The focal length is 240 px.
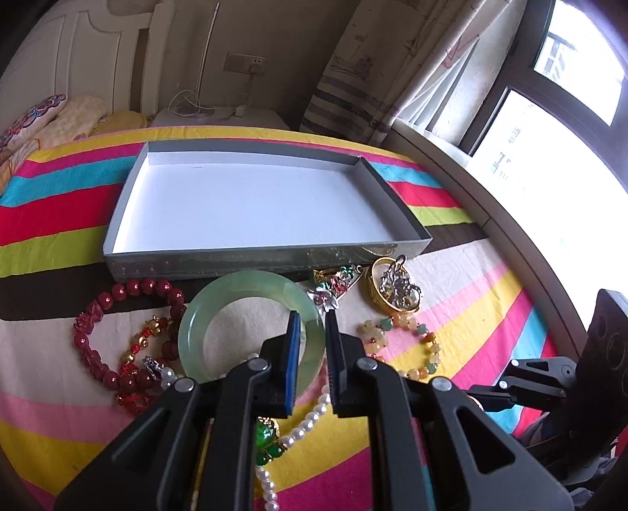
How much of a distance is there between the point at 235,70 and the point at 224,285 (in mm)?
1023

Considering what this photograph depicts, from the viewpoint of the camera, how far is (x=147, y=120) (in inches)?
24.93

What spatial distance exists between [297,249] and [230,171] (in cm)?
15.1

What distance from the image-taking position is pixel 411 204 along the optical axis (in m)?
0.35

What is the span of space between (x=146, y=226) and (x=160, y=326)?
9.2 centimetres

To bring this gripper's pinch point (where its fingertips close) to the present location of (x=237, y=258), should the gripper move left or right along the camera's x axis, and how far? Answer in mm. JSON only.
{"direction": "left", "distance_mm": 49}

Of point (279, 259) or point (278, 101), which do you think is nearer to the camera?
point (279, 259)

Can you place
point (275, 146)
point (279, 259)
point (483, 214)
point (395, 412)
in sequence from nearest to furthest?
point (395, 412)
point (279, 259)
point (275, 146)
point (483, 214)

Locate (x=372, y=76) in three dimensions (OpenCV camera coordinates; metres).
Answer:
(0.201, -0.613, 0.633)

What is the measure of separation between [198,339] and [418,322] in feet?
0.56

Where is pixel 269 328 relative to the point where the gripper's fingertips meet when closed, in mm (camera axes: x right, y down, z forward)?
(-29, 12, 23)

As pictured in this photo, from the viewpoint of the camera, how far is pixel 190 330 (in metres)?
0.11

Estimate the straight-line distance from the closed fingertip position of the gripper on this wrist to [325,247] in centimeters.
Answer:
6.4

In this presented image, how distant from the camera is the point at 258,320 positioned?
0.15 meters

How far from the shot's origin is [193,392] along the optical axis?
2.45 inches

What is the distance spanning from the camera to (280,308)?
0.545ft

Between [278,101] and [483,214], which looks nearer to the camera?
[483,214]

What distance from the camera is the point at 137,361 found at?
0.11 metres

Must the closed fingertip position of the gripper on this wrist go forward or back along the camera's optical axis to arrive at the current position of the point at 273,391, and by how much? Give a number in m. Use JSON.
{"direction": "back", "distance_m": 0.062}

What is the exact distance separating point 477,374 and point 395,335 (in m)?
0.11

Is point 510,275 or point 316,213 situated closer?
point 316,213

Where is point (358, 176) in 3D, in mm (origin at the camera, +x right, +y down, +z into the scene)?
(65, -118, 331)

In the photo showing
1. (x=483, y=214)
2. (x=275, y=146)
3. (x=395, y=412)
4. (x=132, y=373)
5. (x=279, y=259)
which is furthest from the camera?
(x=483, y=214)

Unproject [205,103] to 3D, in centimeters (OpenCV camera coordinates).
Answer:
(-44.7, -64.6, 78.6)

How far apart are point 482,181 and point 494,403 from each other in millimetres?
529

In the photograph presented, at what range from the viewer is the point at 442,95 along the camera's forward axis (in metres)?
0.58

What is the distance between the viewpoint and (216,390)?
7.1 cm
